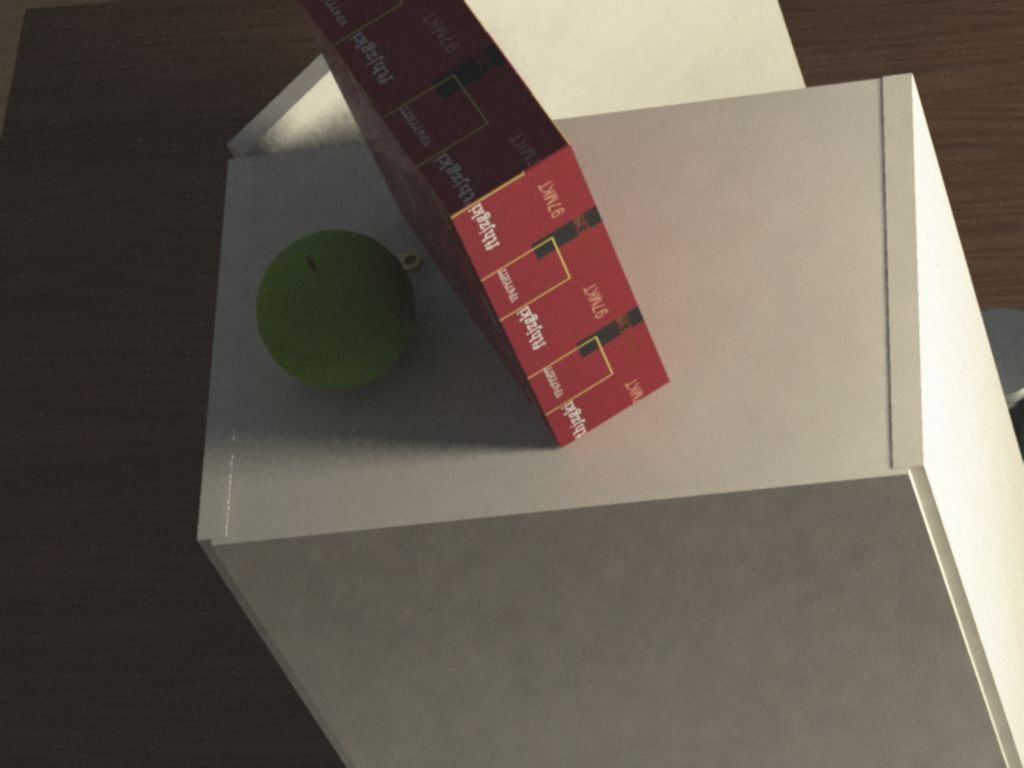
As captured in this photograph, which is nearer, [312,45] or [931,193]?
[931,193]

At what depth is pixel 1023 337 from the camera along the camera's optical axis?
2450 mm

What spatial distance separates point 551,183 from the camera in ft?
5.594

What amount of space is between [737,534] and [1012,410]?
24.63 inches

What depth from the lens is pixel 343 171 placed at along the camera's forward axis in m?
1.975

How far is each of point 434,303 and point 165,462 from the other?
2.683 feet

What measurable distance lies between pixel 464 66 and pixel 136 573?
999mm

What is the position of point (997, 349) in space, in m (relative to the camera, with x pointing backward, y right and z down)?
(-2.450, 0.307, -0.022)

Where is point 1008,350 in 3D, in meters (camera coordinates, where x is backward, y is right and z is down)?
(-2.448, 0.314, -0.021)

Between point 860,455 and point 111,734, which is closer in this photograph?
point 860,455

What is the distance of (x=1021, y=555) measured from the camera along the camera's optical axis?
7.125ft

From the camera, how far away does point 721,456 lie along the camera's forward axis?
6.001 ft

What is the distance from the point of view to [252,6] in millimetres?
2901

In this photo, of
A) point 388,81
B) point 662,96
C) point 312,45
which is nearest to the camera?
point 388,81

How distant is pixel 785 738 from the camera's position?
2.035m

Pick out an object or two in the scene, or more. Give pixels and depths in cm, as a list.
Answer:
- box [493, 202]: 169.5 cm

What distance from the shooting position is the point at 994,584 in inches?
79.77

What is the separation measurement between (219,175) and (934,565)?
1.067 metres
